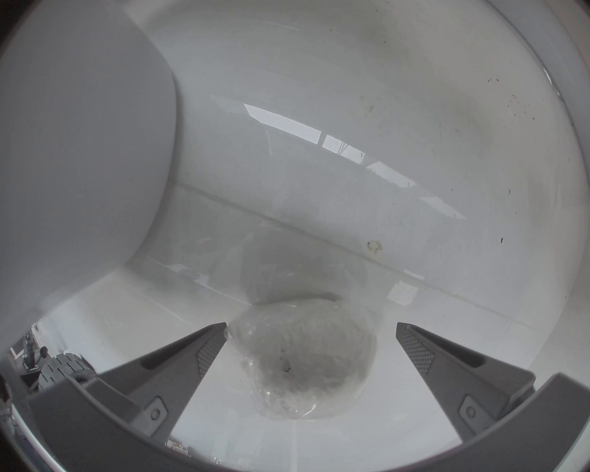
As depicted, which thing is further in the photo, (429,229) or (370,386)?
(370,386)

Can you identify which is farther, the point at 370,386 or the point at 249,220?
the point at 370,386

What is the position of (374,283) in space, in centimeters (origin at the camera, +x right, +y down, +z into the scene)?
(5.4, 3.3, 11.2)

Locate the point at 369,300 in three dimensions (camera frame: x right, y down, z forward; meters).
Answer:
(0.052, 0.045, 0.113)

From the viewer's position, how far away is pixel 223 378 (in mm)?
123

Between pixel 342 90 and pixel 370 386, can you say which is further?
pixel 370 386

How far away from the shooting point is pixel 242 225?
0.351ft

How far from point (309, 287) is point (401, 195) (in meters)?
0.084

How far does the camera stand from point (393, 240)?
10.7 centimetres

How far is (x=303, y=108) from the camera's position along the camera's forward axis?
9.2 centimetres

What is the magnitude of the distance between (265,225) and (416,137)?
0.114m

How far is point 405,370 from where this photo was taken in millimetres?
126

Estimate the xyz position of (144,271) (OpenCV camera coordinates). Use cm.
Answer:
(-11.7, 2.6, 11.3)

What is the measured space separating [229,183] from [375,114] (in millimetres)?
100

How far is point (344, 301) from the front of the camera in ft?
0.371

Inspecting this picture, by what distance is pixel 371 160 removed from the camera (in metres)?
0.098

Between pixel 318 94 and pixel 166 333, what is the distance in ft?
0.680

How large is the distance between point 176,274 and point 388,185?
155mm

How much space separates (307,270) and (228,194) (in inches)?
2.66

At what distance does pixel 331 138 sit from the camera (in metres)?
0.096

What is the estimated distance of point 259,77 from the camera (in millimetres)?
87
